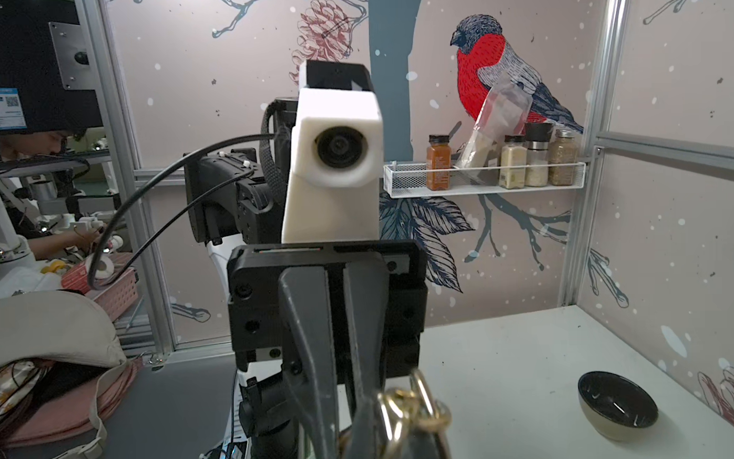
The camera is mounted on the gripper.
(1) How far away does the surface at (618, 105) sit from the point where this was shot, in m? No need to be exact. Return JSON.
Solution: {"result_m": 0.78}
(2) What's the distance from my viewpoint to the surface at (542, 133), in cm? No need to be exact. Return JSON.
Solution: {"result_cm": 73}
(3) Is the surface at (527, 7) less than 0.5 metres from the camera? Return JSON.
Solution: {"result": false}
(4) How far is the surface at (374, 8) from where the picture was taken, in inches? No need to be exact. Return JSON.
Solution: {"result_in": 27}
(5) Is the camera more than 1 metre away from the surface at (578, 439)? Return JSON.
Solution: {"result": false}
